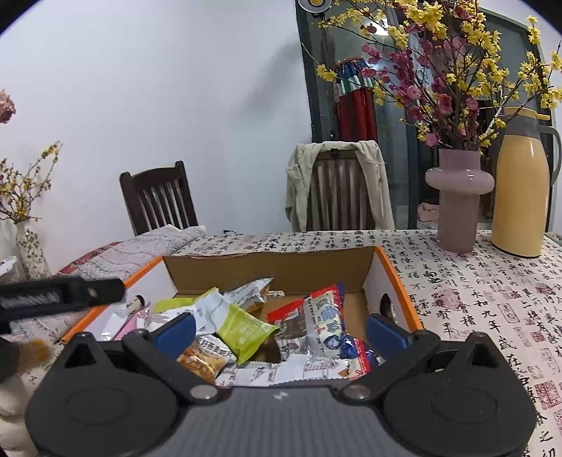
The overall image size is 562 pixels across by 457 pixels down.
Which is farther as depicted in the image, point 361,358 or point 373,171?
point 373,171

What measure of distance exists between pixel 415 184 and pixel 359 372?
195.9 centimetres

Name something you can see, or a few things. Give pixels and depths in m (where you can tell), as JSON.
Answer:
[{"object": "pink vase", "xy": [458, 204], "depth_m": 0.410}, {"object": "tabletop", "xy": [492, 292], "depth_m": 0.296}, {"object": "yellow thermos jug", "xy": [520, 190]}, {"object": "open orange-rimmed cardboard box", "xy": [394, 278], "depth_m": 0.247}]

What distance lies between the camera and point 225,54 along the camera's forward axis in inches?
56.80

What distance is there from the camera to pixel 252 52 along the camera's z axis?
4.866 feet

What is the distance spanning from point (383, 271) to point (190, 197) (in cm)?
111.9

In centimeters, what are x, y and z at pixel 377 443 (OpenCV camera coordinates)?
(1.9, 3.7, 3.8)

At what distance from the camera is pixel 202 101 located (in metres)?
1.34

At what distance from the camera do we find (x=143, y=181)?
3.010ft

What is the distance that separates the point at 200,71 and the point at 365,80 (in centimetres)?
98.1

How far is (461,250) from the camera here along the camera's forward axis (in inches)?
16.86

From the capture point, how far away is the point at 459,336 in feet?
0.78

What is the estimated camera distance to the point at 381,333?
4.29 inches

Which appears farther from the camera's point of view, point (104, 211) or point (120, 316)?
point (104, 211)

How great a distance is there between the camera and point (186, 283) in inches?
15.55

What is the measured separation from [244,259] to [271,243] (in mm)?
231

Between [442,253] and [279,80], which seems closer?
[442,253]

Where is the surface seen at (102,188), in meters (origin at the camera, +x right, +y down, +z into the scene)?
(-0.634, -0.230, 0.744)
